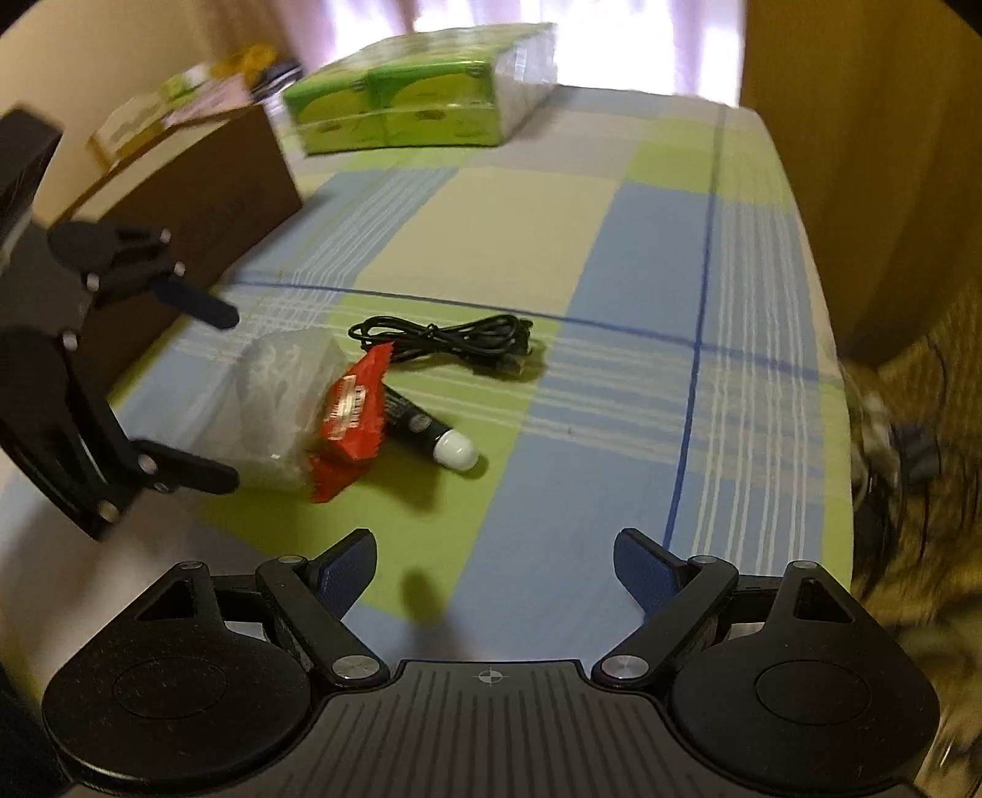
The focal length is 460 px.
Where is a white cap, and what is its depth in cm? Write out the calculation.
Pixel: (455, 450)
Opposite edges: (437, 441), (477, 461)
Apparent span = sqrt((477 - 437)^2 + (461 - 441)^2) = 45 px
Actual span: about 1.9 cm
Depth = focal length * actual span / apparent span = 460 * 1.9 / 45 = 19.4 cm
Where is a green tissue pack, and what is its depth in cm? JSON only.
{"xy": [465, 87], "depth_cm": 33.3}
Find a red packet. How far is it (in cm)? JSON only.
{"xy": [349, 436], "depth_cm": 17.1}
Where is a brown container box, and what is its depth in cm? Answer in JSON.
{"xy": [213, 181], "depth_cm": 28.5}
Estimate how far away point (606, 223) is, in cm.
29.4
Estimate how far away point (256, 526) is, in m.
0.202
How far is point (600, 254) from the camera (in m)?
0.276
